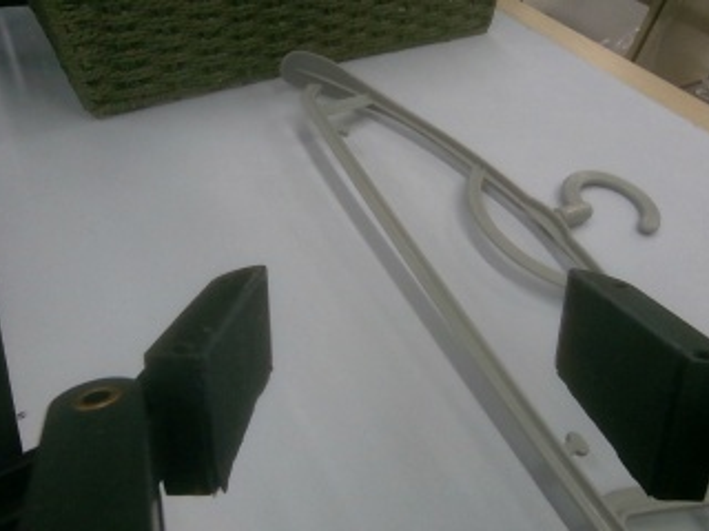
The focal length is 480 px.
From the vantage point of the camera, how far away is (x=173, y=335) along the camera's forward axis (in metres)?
0.07

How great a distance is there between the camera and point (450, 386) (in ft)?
0.72

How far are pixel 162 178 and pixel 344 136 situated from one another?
0.408 ft

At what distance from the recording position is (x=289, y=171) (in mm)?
313

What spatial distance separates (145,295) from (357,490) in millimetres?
139

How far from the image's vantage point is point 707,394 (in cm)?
6.7

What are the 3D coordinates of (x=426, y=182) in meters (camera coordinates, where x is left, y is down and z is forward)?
(-0.048, -0.055, 0.316)

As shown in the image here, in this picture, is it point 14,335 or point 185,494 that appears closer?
point 185,494

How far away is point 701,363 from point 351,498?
15.1 cm

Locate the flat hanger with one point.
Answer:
(424, 271)

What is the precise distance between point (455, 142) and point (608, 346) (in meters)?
0.27

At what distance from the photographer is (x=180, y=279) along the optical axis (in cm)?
25.1

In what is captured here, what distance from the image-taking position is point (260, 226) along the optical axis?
0.915 feet

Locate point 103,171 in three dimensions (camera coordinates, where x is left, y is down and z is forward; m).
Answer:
(0.154, -0.058, 0.301)

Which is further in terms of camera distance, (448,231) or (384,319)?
(448,231)

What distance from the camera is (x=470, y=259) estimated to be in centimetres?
27.3

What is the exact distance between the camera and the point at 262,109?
357 mm

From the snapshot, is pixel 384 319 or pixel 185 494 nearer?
pixel 185 494
